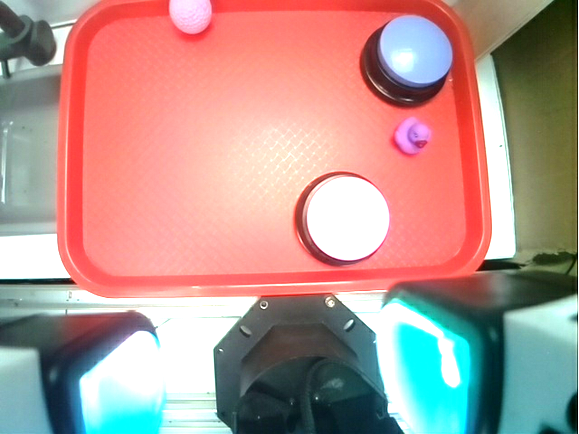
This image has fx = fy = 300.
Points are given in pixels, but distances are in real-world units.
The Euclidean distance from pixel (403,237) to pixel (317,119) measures 143 mm.
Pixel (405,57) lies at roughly 262 mm from the camera.
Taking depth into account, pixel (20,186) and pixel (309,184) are 294 mm apart.
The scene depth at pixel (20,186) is 286 mm.
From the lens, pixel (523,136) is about 280 mm away.
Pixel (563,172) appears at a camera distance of 242 mm.
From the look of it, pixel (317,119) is 291 mm from the camera.
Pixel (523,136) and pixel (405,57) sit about 147 mm from each other.
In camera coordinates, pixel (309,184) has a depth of 279 mm.
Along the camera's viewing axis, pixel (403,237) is 287 mm out.
